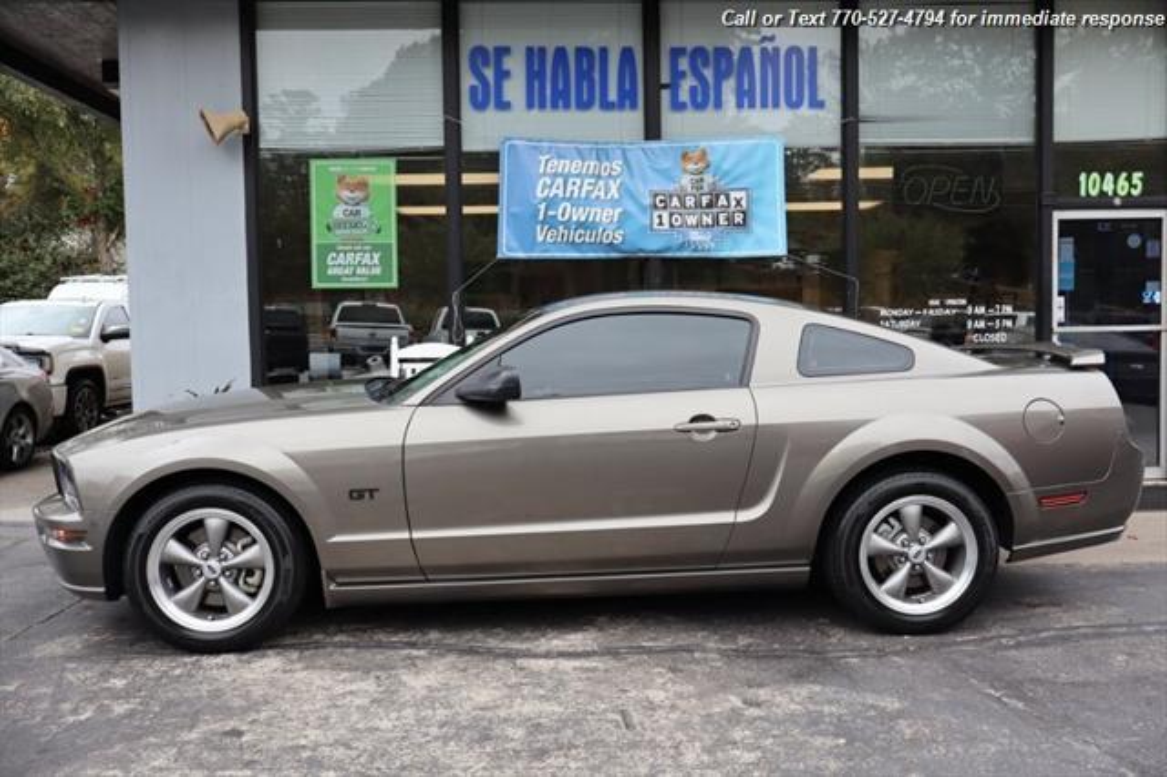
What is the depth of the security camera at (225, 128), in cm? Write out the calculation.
Edges: (200, 119), (250, 119)
True size ~ 36.7 cm
Size in the image = 250 - 200 = 50 px
Focal length ~ 1130 px
Depth = focal length * true size / size in the image = 1130 * 36.7 / 50 = 829.4 cm
